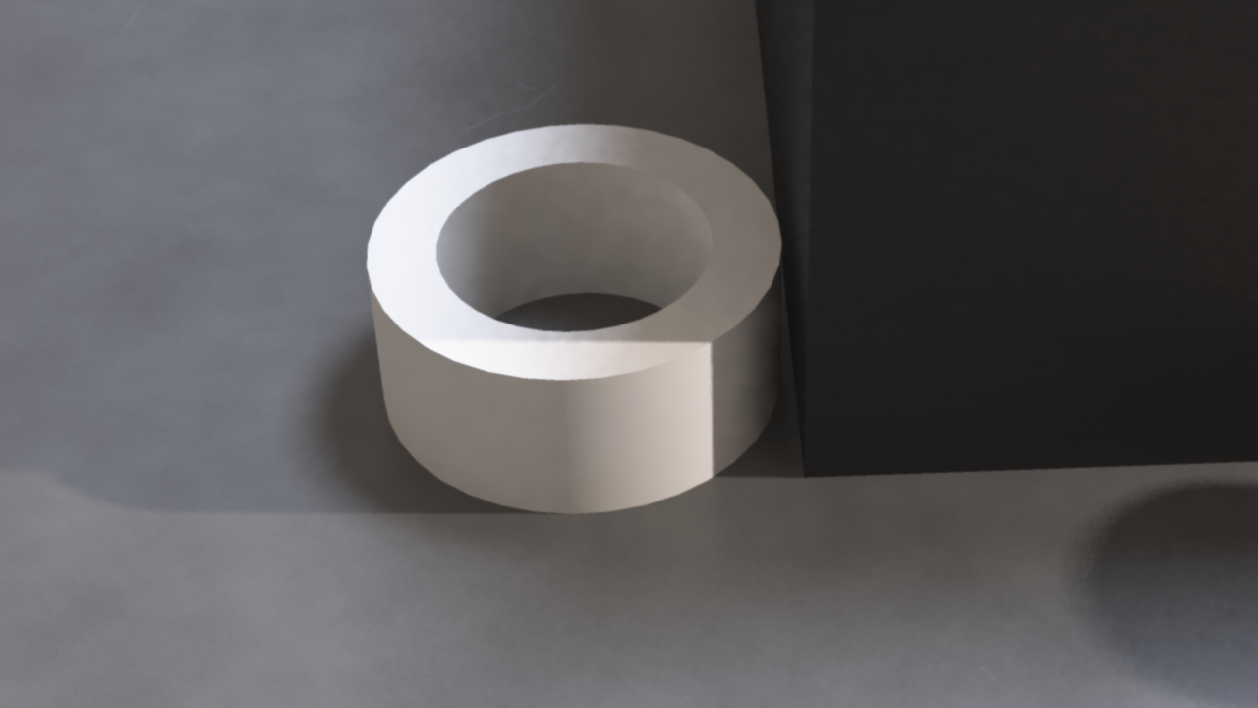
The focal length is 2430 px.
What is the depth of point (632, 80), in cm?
81.3
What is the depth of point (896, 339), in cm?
63.1
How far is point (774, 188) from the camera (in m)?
0.760
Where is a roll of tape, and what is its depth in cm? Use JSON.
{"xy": [578, 388], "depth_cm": 62.6}
